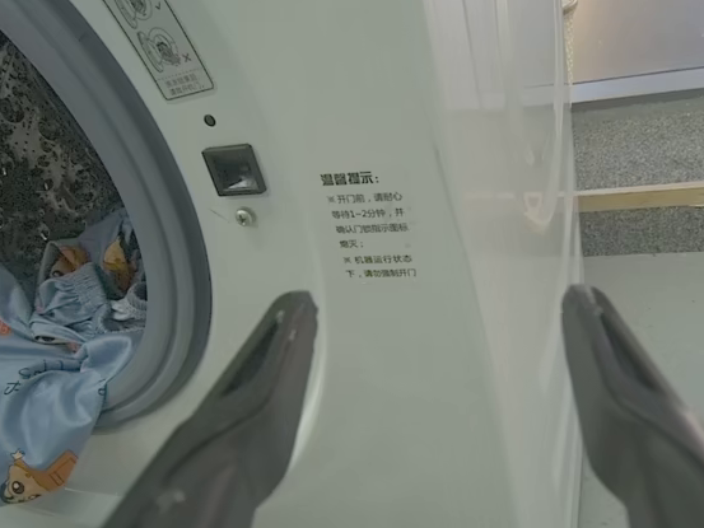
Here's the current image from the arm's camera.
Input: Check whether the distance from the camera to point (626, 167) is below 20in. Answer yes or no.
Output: No
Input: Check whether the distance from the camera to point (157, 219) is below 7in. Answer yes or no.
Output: No
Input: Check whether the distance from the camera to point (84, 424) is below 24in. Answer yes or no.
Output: Yes
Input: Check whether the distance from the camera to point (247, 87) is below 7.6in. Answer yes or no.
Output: No
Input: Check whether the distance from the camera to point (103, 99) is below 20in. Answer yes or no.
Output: Yes
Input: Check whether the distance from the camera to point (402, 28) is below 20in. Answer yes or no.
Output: Yes
